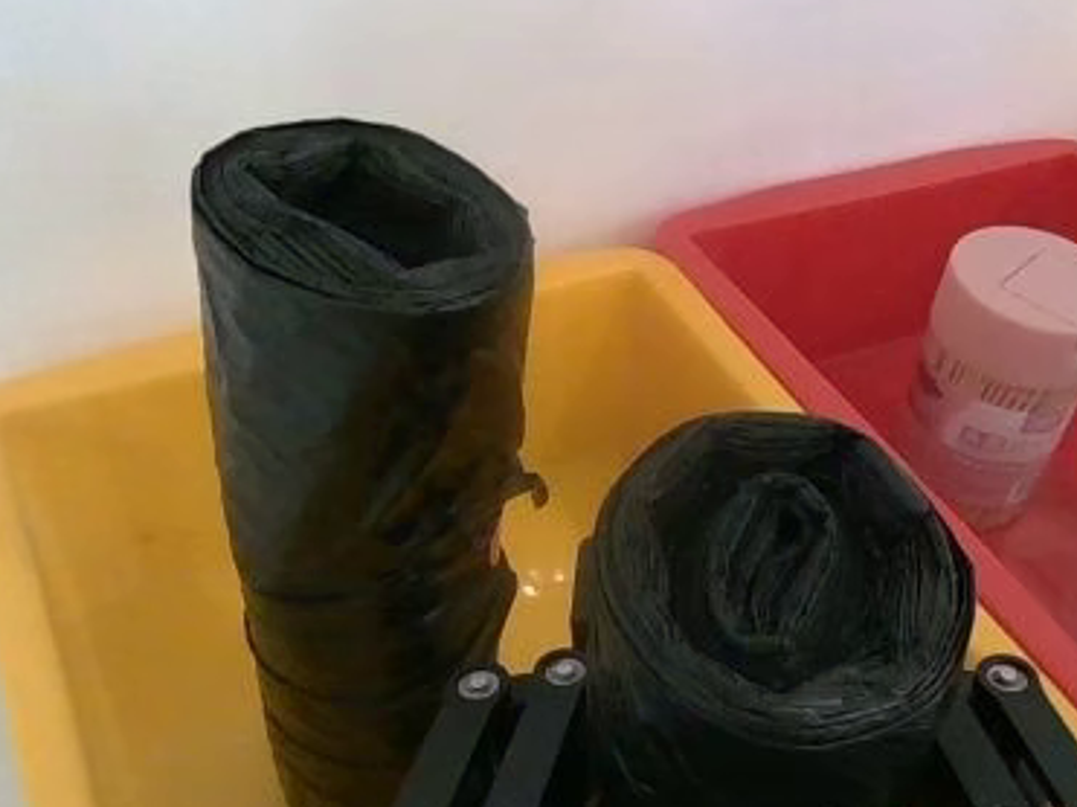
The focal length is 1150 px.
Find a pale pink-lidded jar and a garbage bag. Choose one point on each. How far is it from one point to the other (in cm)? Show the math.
Pale pink-lidded jar: pixel (1029, 303), depth ≈ 32.2 cm
Garbage bag: pixel (364, 259), depth ≈ 15.6 cm
Gap in the image plane ≈ 14.0 cm
Depth gap = 32.2 - 15.6 = 16.6 cm
Distance = √(gap in the image plane² + depth gap²) = √(14.0² + 16.6²) = 21.7 cm
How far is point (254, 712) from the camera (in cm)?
28.6
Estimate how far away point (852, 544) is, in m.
0.140
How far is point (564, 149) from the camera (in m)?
0.306
